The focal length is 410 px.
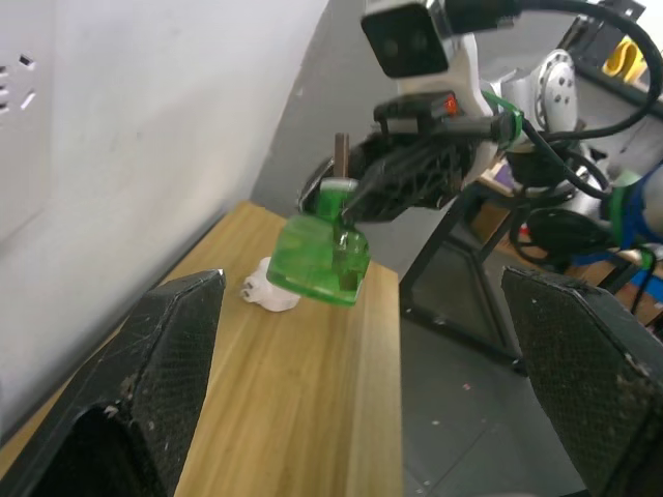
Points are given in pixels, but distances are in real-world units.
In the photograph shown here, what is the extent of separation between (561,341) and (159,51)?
0.30 meters

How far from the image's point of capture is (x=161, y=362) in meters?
0.07

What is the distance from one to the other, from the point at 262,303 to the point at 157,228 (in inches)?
5.49

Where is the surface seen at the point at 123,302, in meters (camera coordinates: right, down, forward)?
(-0.208, 0.057, 0.415)

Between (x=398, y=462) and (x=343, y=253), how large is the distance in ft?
0.88

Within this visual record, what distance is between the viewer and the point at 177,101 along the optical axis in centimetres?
33.7

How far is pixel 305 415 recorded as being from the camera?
377 millimetres

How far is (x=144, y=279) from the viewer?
44.1 centimetres

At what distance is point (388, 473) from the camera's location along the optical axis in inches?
14.26

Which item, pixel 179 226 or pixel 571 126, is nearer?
pixel 571 126

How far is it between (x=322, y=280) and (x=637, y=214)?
25.2 cm

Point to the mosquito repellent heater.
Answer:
(271, 292)

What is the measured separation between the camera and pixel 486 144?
0.738ft

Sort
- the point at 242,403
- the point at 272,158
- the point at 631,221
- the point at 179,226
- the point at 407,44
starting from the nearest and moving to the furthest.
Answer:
the point at 407,44
the point at 631,221
the point at 242,403
the point at 179,226
the point at 272,158

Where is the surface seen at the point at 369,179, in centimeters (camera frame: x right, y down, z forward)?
(2.1, -3.4, 20.6)

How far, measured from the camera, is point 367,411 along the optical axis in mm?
408

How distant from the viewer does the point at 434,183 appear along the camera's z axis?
0.721 ft

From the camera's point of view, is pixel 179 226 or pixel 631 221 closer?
pixel 631 221
